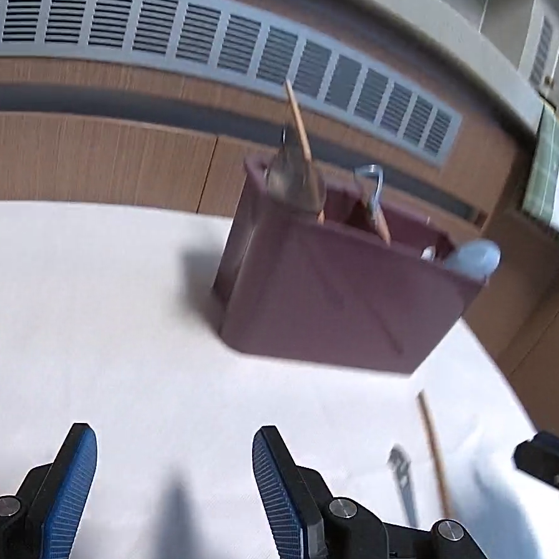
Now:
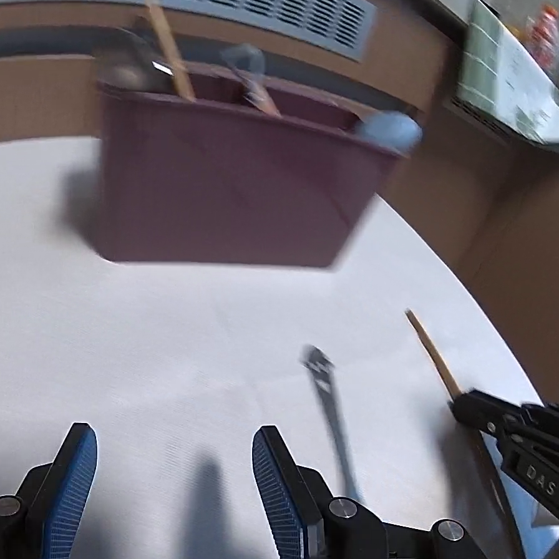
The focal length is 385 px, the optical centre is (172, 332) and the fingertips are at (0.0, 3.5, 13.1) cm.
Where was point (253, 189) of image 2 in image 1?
[368, 307]
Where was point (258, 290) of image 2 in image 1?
[357, 393]
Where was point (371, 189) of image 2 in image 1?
[457, 314]
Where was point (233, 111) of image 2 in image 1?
[364, 239]
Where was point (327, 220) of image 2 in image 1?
[418, 336]
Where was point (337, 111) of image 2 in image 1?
[432, 233]
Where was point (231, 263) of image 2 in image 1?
[335, 366]
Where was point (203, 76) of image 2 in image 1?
[334, 191]
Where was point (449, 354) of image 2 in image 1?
[498, 454]
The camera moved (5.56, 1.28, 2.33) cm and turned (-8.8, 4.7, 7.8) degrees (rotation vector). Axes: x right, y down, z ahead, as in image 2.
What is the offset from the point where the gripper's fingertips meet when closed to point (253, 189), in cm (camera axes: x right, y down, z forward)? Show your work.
In image 1: (368, 307)
Lens distortion: too large to triangulate
Depth by eye: about 19.6 cm
Right of the camera: about 4.4 cm
Down from the camera: about -7.7 cm
From the fingertips = (right, down, depth) - fingertips = (4.4, -7.7, 19.6) - (0.0, 3.5, 13.1) = (4.4, -11.2, 6.5) cm
Between the fingers? no
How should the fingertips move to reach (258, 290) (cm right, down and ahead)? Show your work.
In image 1: (357, 393)
Lens distortion: too large to triangulate
Depth by eye: about 23.2 cm
Right of the camera = (x - centre x) * depth / focal length = (258 - 172) * 23.2 / 385 = 5.2 cm
Down from the camera = (y - centre y) * depth / focal length = (290 - 332) * 23.2 / 385 = -2.5 cm
From the fingertips = (right, down, depth) - fingertips = (5.2, -2.5, 23.2) - (0.0, 3.5, 13.1) = (5.2, -6.0, 10.1) cm
Between the fingers? no
